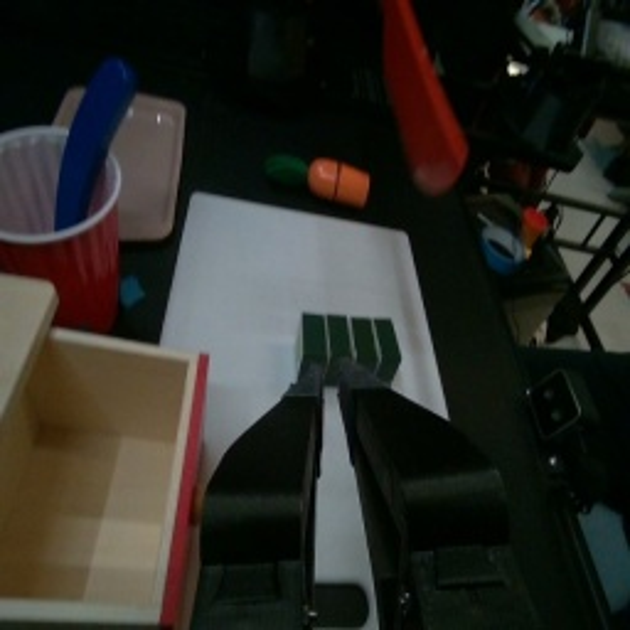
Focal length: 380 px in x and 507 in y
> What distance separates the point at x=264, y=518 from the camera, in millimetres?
Roughly 70 mm from the viewpoint.
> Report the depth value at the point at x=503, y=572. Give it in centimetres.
About 7 cm from the camera.
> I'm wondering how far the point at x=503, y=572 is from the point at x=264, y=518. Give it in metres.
Estimated: 0.04 m.
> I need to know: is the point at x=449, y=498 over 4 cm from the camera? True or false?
true
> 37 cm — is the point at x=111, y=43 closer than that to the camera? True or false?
false
